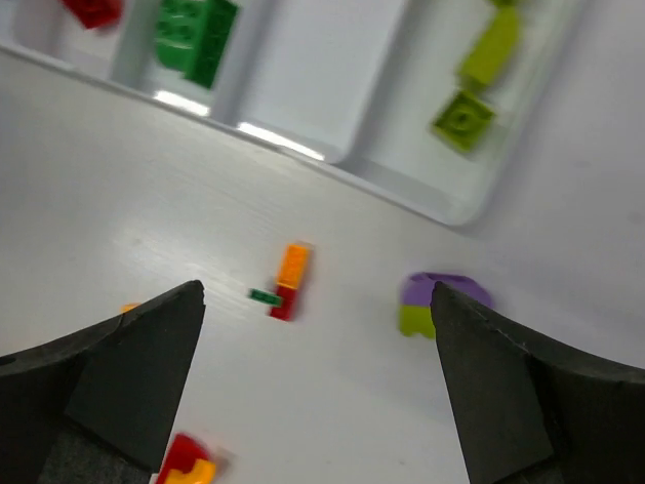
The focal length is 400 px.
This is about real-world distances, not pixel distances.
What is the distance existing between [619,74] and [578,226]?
0.354 ft

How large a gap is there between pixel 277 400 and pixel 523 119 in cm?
28.6

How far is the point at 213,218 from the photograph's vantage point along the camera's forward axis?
323mm

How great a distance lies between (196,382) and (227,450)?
0.063 metres

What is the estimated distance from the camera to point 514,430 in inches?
3.16

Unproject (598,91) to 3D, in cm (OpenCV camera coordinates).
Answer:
(19.3, -10.5, 27.6)

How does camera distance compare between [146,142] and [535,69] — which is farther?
[146,142]

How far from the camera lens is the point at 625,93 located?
0.273 m

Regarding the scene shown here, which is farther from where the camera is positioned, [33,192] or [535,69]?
[33,192]

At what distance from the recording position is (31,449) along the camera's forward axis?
0.067m

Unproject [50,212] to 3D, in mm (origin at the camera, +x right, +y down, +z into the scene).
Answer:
(-231, -25, 344)

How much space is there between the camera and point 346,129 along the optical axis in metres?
0.299

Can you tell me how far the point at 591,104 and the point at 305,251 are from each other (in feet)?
0.752

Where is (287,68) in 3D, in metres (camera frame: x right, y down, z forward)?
(-0.026, -0.130, 0.301)

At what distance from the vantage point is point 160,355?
11.4 cm

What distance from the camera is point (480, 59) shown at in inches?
10.00

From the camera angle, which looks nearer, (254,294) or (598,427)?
(598,427)

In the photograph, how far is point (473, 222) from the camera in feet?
0.969

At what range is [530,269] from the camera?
0.958ft

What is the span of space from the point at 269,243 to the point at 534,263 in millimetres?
200

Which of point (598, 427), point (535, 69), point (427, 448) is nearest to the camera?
point (598, 427)

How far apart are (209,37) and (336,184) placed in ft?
0.452

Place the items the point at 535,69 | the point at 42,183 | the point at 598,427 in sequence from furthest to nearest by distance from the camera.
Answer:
1. the point at 42,183
2. the point at 535,69
3. the point at 598,427
